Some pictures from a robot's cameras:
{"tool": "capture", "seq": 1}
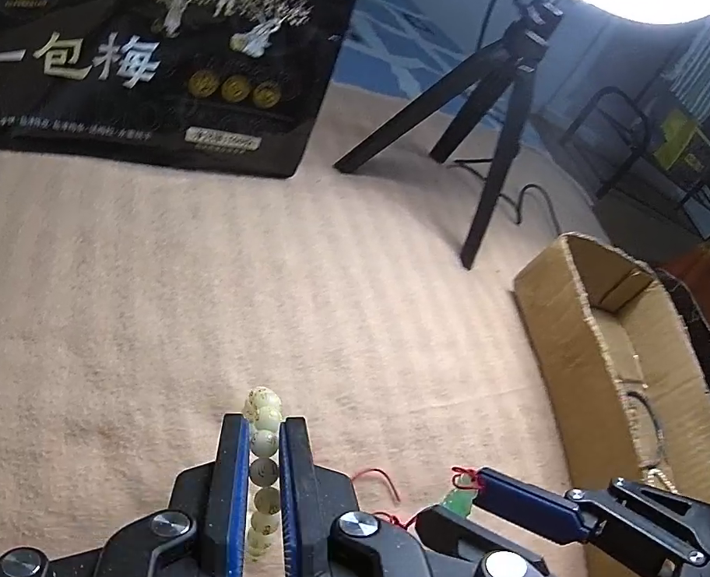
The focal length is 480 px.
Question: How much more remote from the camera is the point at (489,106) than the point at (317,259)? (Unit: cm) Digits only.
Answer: 8.3

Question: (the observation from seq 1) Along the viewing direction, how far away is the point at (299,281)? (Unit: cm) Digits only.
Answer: 27.1

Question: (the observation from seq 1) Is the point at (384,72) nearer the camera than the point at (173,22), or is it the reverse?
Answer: point at (173,22)

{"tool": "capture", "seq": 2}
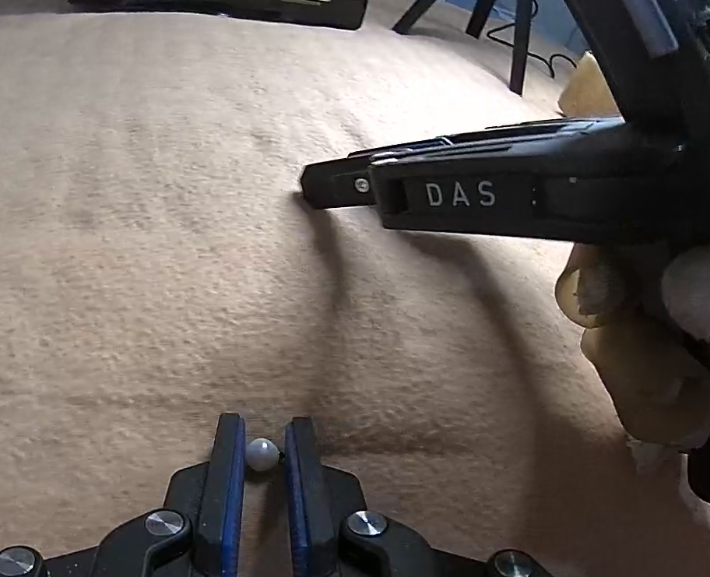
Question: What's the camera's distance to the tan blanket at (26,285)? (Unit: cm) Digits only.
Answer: 12.5

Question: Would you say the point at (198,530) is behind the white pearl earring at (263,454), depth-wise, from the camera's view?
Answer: nope

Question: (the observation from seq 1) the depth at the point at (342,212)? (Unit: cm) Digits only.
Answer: 32.9

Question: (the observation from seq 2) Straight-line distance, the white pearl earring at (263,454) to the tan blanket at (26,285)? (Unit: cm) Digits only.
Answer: 9.2

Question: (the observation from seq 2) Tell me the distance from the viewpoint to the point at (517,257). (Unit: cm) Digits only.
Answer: 21.2

